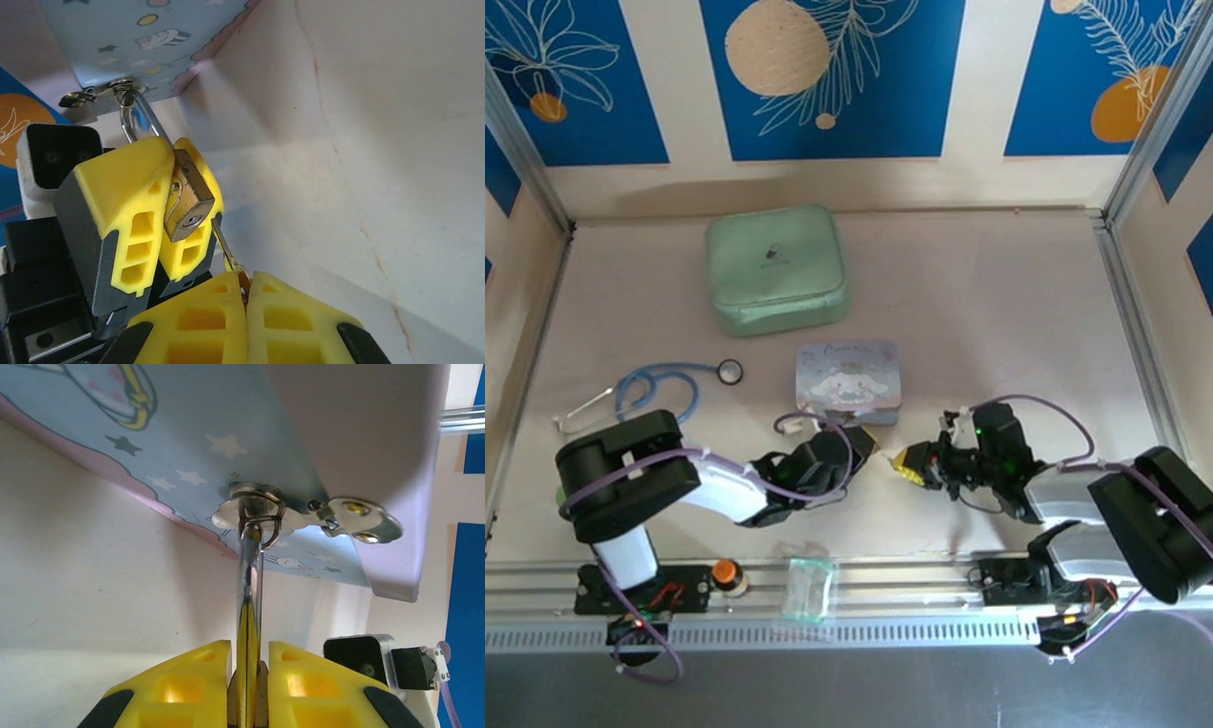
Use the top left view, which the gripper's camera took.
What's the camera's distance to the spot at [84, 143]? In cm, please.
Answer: Approximately 18 cm.
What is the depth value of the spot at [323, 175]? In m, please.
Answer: Approximately 0.09 m.
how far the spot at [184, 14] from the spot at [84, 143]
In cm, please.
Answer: Approximately 13 cm.
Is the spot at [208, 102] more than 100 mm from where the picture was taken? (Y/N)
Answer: Y.
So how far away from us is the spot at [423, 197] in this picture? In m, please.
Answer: Approximately 0.06 m.
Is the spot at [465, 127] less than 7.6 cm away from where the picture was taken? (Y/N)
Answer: Y.
